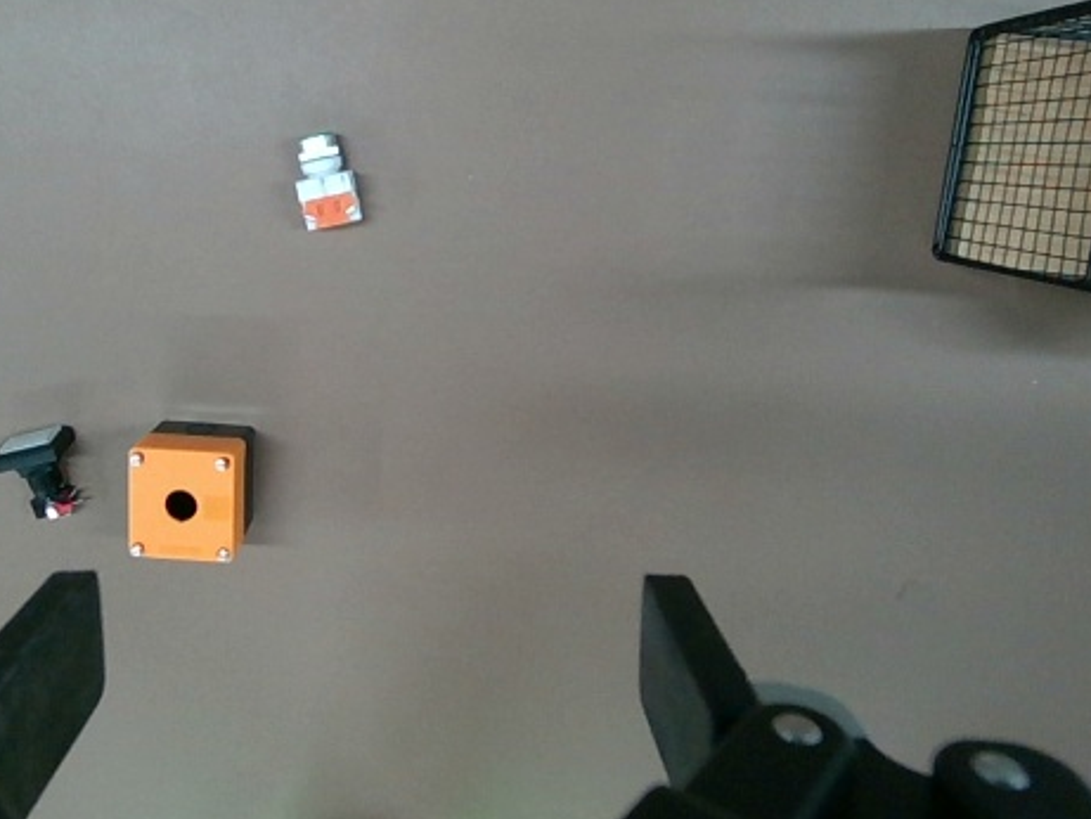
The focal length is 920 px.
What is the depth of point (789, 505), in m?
0.665
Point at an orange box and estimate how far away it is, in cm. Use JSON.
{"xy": [188, 469], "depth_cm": 61.0}
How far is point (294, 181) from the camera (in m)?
0.642
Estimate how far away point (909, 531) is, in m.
0.665
